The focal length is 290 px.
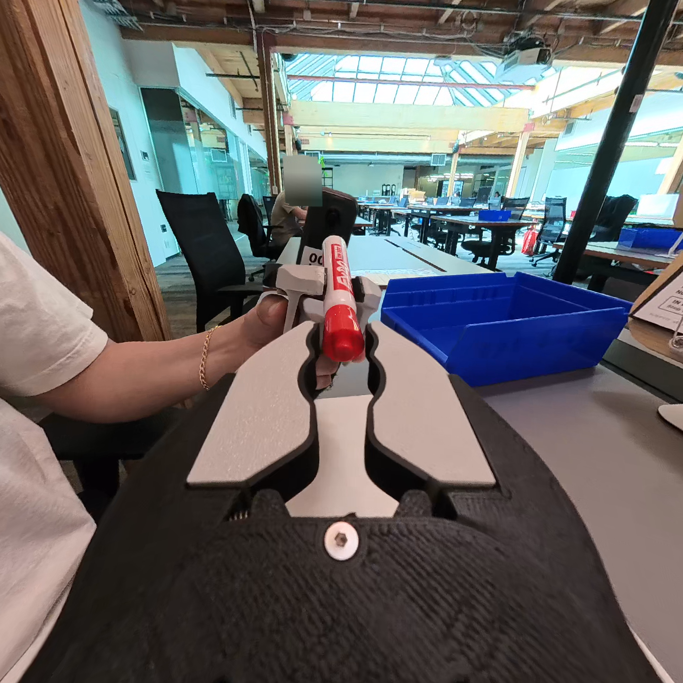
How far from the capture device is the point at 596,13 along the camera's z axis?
3.91 meters

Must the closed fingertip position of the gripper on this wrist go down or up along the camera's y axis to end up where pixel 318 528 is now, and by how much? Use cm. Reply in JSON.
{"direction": "down", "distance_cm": 4.1}

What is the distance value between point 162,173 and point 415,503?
240.77 inches

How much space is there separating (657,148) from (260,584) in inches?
308.96

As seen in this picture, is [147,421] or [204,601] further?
[147,421]

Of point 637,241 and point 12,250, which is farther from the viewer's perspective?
point 637,241

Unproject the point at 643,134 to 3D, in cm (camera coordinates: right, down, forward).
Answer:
(521.9, -357.0, 495.5)

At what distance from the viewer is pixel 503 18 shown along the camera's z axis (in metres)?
3.93

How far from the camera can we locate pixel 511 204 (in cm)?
357.6

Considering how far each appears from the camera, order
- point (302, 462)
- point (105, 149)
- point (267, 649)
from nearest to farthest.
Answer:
point (267, 649), point (302, 462), point (105, 149)

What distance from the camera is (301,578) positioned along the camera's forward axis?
0.149 ft

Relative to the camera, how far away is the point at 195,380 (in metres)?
0.32

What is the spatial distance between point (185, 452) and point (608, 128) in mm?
1049

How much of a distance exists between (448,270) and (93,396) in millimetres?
994

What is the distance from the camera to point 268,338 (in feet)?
0.87

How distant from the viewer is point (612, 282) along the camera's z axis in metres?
2.06

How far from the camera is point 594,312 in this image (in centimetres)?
36.7

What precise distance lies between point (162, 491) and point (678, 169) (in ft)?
25.17

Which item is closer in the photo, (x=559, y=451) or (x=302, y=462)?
(x=302, y=462)

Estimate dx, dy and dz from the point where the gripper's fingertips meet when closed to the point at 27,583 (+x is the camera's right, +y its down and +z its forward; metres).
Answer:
(-0.236, 0.189, 0.071)

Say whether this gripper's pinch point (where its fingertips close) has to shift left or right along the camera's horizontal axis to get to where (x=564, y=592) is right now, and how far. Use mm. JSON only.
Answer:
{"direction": "right", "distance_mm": 36}

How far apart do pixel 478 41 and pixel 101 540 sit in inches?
244.50

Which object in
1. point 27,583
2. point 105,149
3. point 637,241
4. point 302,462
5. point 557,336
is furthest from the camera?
point 637,241

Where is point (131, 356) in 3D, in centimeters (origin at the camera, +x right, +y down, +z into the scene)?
(-23.4, 1.6, 31.9)

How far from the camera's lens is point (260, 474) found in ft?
0.21

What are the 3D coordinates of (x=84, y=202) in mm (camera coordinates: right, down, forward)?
(-553, -299, 617)

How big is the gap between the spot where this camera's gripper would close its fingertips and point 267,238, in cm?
360.6
